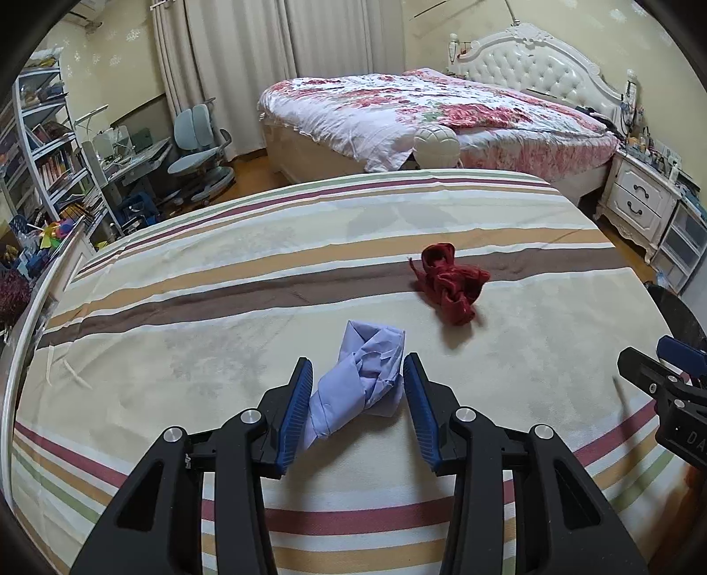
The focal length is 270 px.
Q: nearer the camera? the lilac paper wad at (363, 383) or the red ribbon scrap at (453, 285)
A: The lilac paper wad.
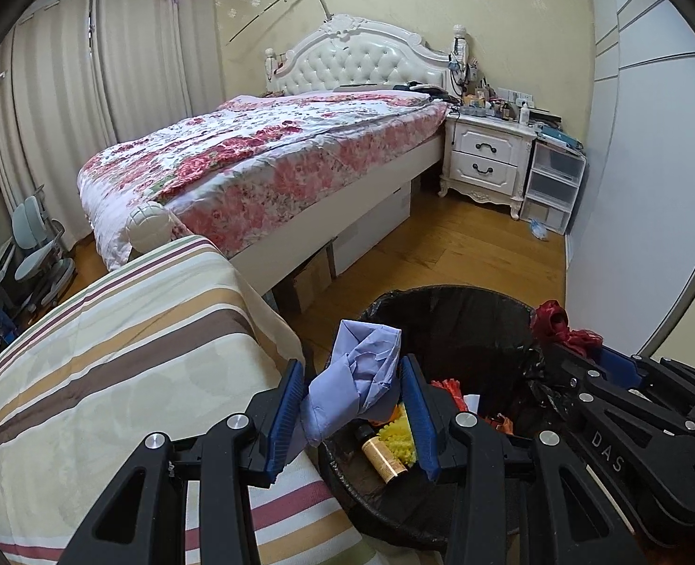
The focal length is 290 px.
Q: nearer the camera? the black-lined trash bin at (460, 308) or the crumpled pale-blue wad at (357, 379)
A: The crumpled pale-blue wad.
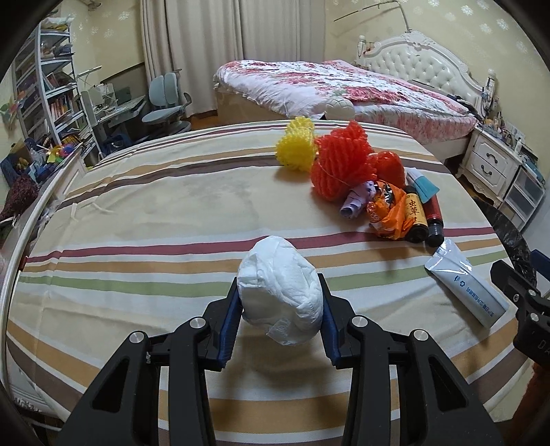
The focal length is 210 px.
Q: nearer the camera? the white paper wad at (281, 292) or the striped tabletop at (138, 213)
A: The white paper wad.
